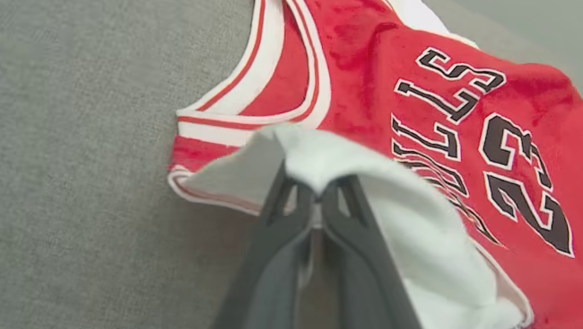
1. Does point (511, 180) lie farther from the camera than point (223, 99)? Write 1 for yes and 0 for no.
1
2. What's the depth to point (559, 268) in centimeters? Reply in plain English.
The range from the camera to point (559, 268) is 29.2 centimeters.
3. Going by depth from the camera, is point (189, 75) the nearer one relative to point (287, 245)? Write 1 for yes and 0 for no.
0
